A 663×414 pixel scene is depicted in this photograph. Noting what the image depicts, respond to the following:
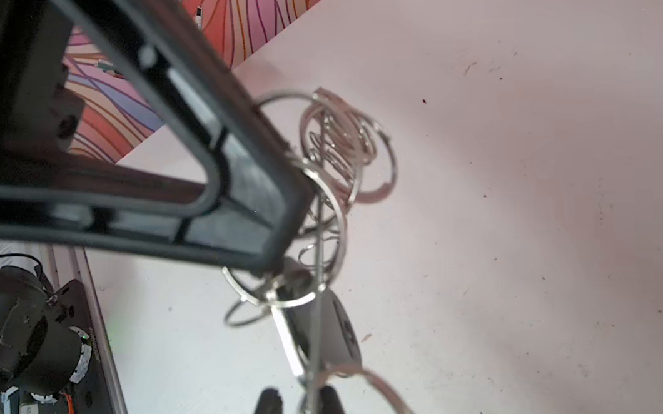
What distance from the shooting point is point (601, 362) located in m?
0.319

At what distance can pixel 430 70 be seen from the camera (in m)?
0.519

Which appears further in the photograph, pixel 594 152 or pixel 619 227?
pixel 594 152

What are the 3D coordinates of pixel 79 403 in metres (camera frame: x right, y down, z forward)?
(-0.246, 0.178, 0.400)

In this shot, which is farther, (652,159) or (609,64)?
(609,64)

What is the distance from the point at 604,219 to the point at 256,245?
0.381 m

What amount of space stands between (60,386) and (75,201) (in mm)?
445

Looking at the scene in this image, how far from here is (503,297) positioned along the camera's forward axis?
1.174ft

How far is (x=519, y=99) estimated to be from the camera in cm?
45.7

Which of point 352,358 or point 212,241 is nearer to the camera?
point 212,241

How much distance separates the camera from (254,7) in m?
0.671

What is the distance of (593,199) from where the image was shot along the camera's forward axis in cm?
37.9

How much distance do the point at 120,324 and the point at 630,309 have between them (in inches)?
18.23

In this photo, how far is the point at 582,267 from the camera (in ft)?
1.162

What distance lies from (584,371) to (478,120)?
0.238m

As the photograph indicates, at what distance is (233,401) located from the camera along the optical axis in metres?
0.373

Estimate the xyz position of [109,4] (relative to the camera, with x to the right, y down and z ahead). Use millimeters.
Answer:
(-32, -27, 55)

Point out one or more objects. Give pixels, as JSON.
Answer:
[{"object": "black oval tag", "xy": [327, 328]}]
